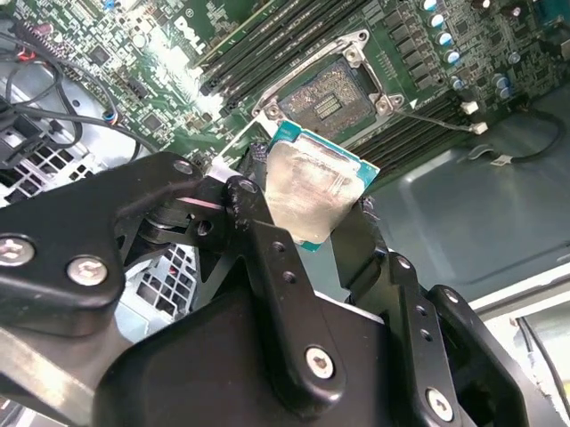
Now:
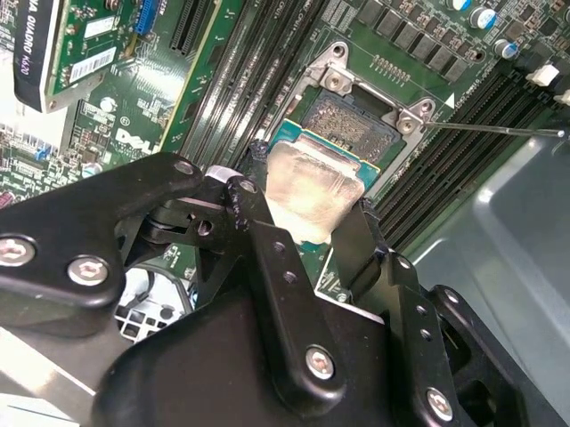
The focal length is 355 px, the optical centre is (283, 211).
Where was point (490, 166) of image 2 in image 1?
[419, 159]
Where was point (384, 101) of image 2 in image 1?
[374, 84]
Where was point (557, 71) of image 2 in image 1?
[477, 108]
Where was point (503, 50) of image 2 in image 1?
[454, 82]
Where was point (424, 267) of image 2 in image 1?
hidden
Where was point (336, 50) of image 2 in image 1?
[360, 35]
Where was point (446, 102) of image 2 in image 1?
[410, 103]
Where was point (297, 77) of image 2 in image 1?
[329, 41]
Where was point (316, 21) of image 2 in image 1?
[358, 9]
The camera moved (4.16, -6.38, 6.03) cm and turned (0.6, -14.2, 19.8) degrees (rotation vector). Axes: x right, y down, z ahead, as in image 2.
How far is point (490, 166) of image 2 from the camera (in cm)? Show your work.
Match in image 1: (419, 159)
Lens distortion: small
With the camera's turn undone = (419, 159) rotated by (-0.6, 14.2, -19.8) degrees = (500, 91)
Parallax in y = 91 - 166 = -75 px
Pixels from centre = 91 - 211 = -120 px
Depth = (focal length * move down - pixels from centre * move ahead) / parallax = (355 * (-6.38) - (-120) * 6.03) / (-75) = (-2264.9 - (-723.6)) / (-75) = -1541.3 / (-75) = 20.6 cm
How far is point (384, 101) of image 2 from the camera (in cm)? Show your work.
Match in image 1: (374, 84)
Lens distortion: small
With the camera's turn undone = (374, 84) rotated by (-0.6, 14.2, -19.8) degrees = (419, 37)
Parallax in y = 37 - 101 = -64 px
Pixels from centre = 37 - 211 = -174 px
Depth = (focal length * move down - pixels from centre * move ahead) / parallax = (355 * (-6.38) - (-174) * 6.03) / (-64) = (-2264.9 - (-1049.22)) / (-64) = -1215.68 / (-64) = 19.0 cm
